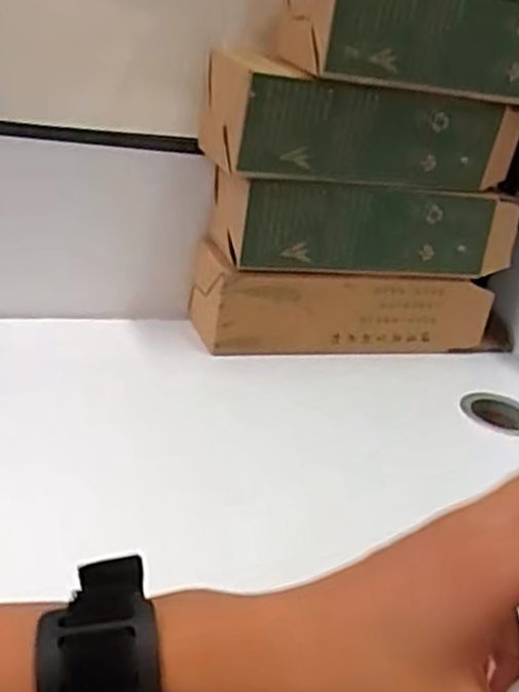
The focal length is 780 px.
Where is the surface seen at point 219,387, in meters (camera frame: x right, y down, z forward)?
(-0.030, 0.031, 0.582)

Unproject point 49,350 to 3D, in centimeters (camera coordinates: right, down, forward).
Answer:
(-15.1, 0.4, 57.1)

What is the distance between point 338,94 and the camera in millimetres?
509

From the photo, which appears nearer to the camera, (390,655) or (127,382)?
(390,655)

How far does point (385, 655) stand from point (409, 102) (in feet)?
1.33

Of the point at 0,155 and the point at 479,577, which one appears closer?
the point at 479,577

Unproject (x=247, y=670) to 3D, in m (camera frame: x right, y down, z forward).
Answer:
(-0.004, 0.099, 0.232)

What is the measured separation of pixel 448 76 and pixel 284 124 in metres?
0.12

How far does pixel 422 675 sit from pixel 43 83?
0.44 meters

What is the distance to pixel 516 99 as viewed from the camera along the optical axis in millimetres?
563

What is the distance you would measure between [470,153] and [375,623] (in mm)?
429

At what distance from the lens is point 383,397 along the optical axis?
600 mm

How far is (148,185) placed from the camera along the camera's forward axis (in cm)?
59.0

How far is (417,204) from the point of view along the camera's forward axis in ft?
1.91

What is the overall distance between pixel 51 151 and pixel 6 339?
0.14 m

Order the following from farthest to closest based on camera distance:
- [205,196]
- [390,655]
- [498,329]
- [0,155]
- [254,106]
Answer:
[498,329]
[205,196]
[0,155]
[254,106]
[390,655]

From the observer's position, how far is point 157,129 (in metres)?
0.56

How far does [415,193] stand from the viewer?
22.69 inches

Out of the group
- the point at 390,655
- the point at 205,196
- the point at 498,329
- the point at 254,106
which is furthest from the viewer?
the point at 498,329

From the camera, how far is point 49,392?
57.0cm

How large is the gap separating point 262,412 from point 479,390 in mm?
166

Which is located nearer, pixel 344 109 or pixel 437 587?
pixel 437 587

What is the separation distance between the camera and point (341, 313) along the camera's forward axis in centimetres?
59.8
